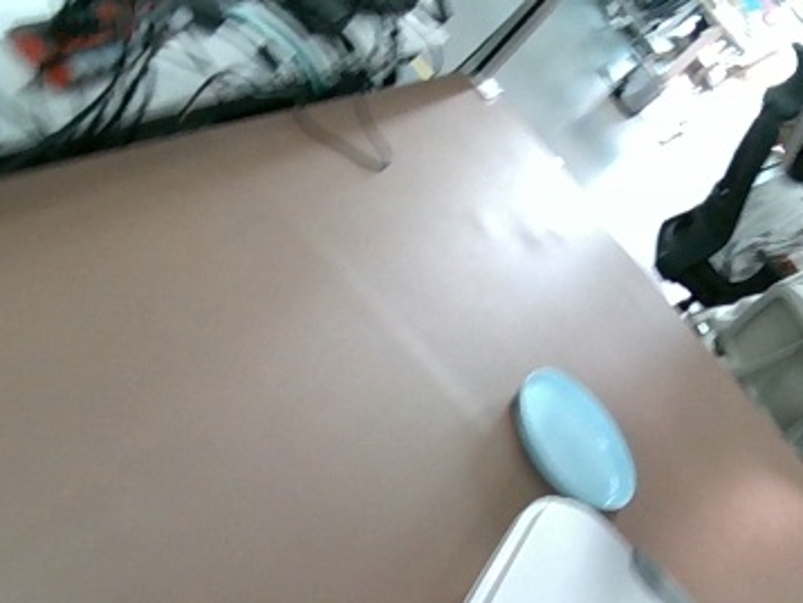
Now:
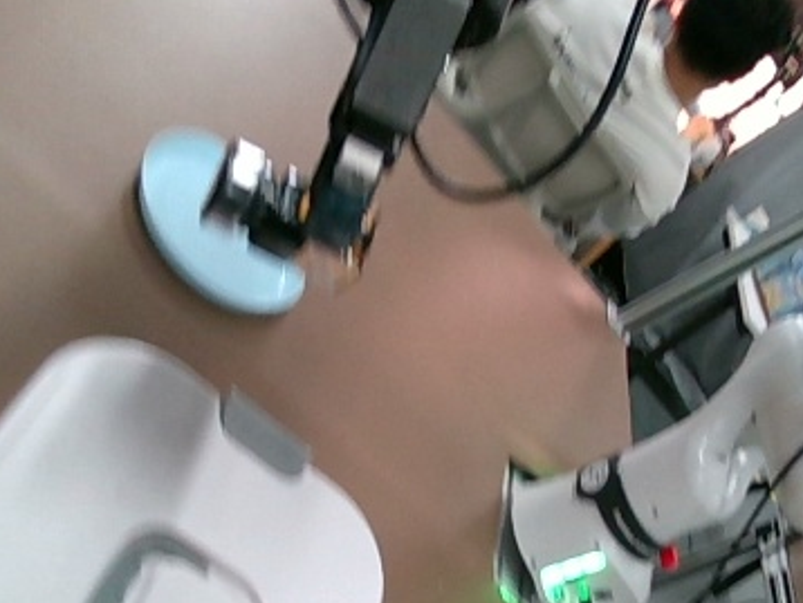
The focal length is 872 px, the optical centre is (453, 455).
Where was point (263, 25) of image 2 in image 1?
[588, 294]
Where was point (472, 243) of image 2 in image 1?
[751, 476]
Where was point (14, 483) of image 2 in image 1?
[522, 584]
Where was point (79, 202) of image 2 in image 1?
[480, 415]
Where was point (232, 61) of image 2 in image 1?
[569, 320]
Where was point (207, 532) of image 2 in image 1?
out of view
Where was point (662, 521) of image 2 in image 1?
out of view
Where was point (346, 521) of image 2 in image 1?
out of view
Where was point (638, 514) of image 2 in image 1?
out of view
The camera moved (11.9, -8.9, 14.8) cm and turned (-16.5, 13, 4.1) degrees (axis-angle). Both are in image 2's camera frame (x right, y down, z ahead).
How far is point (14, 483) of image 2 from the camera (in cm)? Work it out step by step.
In image 1: (522, 584)
Lens distortion: small
With the camera's turn undone = (522, 584) rotated by (16.5, -13, -4.1) degrees = (322, 332)
Shift in x = 322 − 14 = 308 px
Pixels from centre = 322 − 453 = -131 px
Depth = (focal length × move right − pixels from centre × move ahead) ÷ shift = (872 × 11.9 − (-131) × 14.8) ÷ 308 = (10376.8 − (-1938.8)) ÷ 308 = 12315.6 ÷ 308 = 40.0 cm
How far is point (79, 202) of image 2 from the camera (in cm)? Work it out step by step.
In image 1: (480, 415)
Lens distortion: small
With the camera's turn undone = (480, 415) rotated by (16.5, -13, -4.1) degrees = (262, 154)
Shift in x = 262 − 79 = 183 px
Pixels from centre = 262 − 453 = -191 px
Depth = (focal length × move right − pixels from centre × move ahead) ÷ shift = (872 × 11.9 − (-191) × 14.8) ÷ 183 = (10376.8 − (-2826.8)) ÷ 183 = 13203.6 ÷ 183 = 72.2 cm
